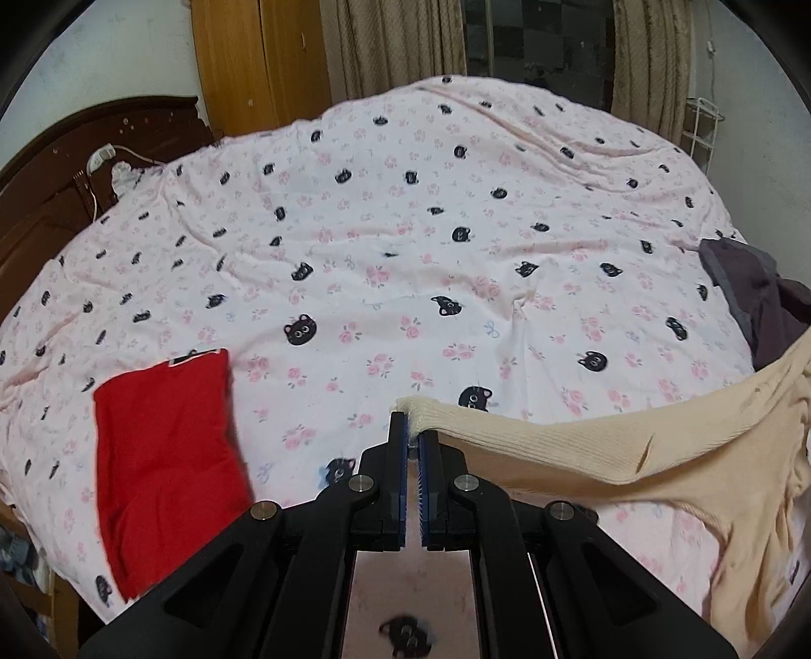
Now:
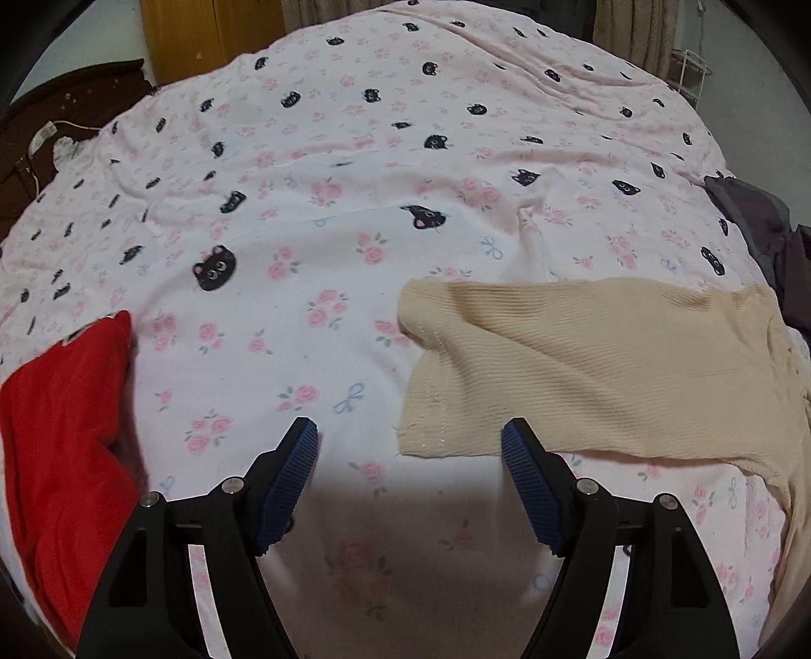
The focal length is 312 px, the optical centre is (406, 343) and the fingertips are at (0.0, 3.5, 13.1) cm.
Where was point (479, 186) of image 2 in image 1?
[487, 283]
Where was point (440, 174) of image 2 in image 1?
[460, 272]
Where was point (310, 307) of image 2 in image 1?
[368, 364]
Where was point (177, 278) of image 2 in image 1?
[270, 332]
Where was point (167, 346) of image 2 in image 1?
[260, 379]
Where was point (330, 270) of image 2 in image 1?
[382, 340]
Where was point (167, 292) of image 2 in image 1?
[261, 341]
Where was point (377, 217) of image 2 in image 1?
[415, 305]
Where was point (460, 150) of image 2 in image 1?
[479, 243]
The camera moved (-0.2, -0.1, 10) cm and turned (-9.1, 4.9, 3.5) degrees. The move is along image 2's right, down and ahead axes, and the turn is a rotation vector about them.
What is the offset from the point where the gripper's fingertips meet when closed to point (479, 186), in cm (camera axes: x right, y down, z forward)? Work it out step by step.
In image 1: (487, 283)
Lens distortion: too large to triangulate
Depth by eye ~ 20.4 cm
Right of the camera ~ 5.4 cm
Down from the camera ~ -11.5 cm
Offset = (right, down, depth) - fingertips = (5.4, -11.5, 20.4) - (0.0, 3.5, 13.1) = (5.4, -15.0, 7.3) cm
Would closing now pinch that exact spot? no
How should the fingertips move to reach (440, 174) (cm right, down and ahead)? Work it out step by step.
In image 1: (460, 272)
Lens distortion: too large to triangulate
Depth by eye ~ 21.6 cm
Right of the camera ~ 2.6 cm
Down from the camera ~ -13.1 cm
Offset = (right, down, depth) - fingertips = (2.6, -13.1, 21.6) - (0.0, 3.5, 13.1) = (2.6, -16.6, 8.5) cm
Would closing now pinch that exact spot? no
